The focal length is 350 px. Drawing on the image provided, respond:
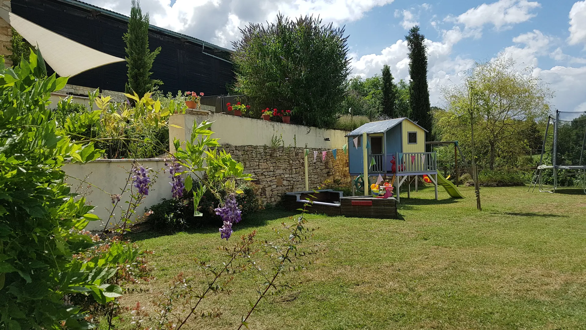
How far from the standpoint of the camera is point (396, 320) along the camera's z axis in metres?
3.17

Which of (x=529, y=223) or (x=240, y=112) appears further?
(x=240, y=112)

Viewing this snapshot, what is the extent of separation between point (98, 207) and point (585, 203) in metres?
12.7

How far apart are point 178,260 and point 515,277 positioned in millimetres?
4423

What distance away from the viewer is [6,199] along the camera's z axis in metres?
0.98

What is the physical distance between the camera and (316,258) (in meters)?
4.99

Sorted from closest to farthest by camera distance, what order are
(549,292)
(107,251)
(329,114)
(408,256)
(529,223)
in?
(107,251)
(549,292)
(408,256)
(529,223)
(329,114)

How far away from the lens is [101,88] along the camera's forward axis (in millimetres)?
14305

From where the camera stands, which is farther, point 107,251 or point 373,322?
point 373,322

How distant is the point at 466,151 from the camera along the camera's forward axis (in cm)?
1934

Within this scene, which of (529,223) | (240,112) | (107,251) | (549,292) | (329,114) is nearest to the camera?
(107,251)

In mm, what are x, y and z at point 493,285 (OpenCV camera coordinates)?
(2271, 1366, 3973)

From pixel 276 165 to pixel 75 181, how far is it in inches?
248

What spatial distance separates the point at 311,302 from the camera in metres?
3.60

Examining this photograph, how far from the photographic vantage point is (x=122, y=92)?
48.0 feet

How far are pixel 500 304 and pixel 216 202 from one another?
563cm

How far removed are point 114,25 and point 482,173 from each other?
60.8 ft

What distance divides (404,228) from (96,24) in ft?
46.7

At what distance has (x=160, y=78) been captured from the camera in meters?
16.6

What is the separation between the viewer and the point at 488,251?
17.7ft

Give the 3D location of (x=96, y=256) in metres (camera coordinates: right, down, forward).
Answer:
(-0.71, 0.33, 1.26)

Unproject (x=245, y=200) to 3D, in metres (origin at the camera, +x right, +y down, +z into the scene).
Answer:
(-1.13, 0.84, 8.34)

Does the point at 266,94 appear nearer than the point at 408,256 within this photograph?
No
